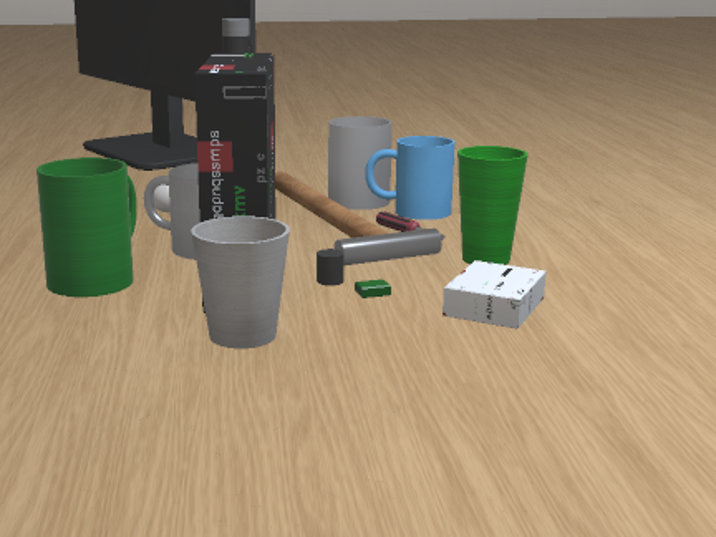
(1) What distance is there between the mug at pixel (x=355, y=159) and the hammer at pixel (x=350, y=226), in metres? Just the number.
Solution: 0.142
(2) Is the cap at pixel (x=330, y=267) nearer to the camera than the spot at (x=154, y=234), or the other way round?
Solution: cap at pixel (x=330, y=267)
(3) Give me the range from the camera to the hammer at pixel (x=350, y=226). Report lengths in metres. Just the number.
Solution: 1.066
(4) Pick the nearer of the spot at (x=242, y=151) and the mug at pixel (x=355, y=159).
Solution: spot at (x=242, y=151)
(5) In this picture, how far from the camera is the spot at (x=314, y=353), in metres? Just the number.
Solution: 0.784
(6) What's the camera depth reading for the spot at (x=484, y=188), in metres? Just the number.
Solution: 0.967
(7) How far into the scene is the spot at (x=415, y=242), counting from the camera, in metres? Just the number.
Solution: 1.011
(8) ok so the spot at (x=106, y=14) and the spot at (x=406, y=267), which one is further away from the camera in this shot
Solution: spot at (x=106, y=14)
